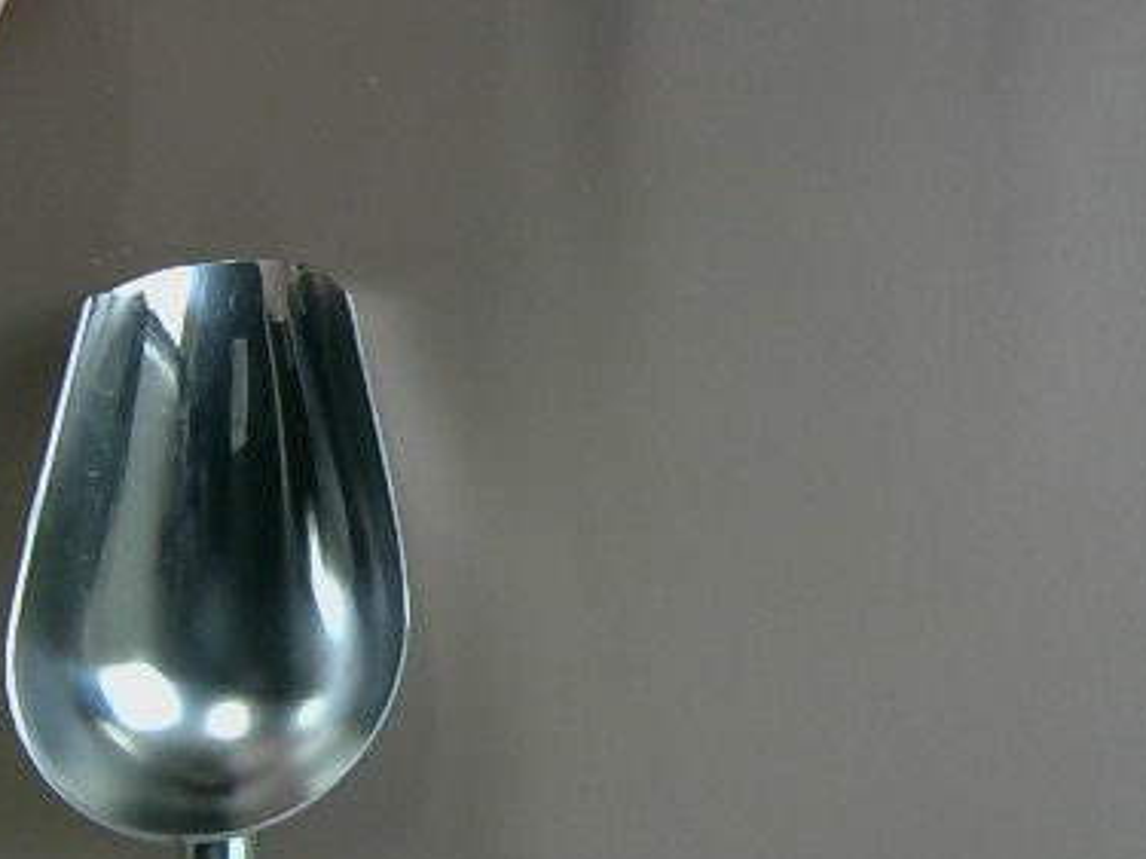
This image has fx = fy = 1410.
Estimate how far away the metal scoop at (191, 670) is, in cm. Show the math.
Actual size ~ 9.3 cm
Endpoints: (10, 637), (385, 707)
Size in the image = sqrt((385 - 10)**2 + (707 - 637)**2) = 381 px
Distance = focal length * actual size / size in the image = 1410 * 9.3 / 381 = 34.4 cm
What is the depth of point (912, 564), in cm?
39.0
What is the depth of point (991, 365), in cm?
39.2
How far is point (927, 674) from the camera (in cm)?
38.9
